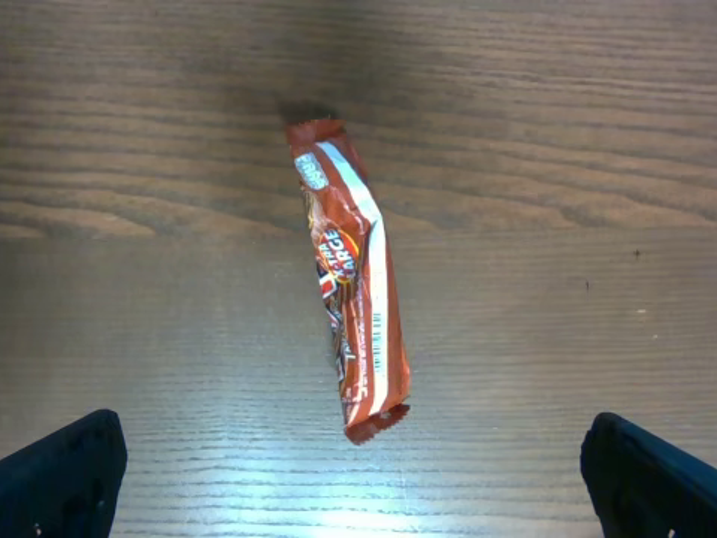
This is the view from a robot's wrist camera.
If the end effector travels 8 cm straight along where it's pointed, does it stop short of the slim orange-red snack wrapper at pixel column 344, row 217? yep
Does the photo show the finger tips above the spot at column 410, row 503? yep
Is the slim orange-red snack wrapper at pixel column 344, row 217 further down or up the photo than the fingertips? up
